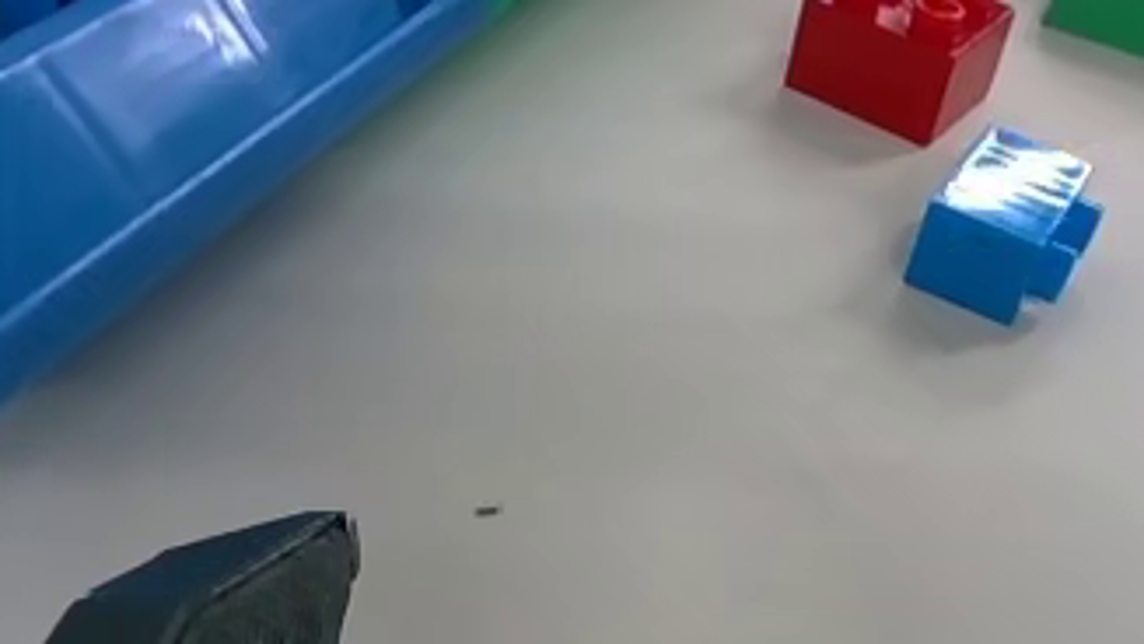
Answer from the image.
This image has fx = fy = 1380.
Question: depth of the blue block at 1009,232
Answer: Roughly 206 mm.

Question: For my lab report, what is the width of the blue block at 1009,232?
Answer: Roughly 24 mm.

